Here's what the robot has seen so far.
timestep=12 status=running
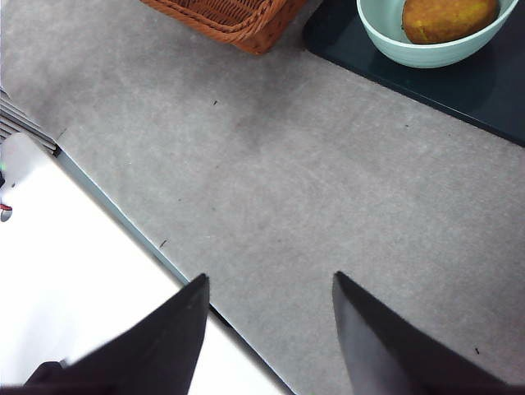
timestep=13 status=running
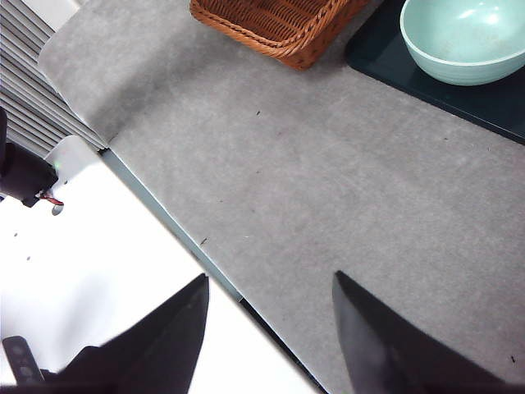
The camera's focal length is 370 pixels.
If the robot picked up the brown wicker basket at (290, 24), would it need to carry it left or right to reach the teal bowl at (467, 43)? right
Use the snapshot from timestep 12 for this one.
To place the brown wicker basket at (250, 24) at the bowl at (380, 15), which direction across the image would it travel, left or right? right
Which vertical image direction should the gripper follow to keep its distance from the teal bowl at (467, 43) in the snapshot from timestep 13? down
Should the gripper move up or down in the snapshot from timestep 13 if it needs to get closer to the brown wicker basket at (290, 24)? up
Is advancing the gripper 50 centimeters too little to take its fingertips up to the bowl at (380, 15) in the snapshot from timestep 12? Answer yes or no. no
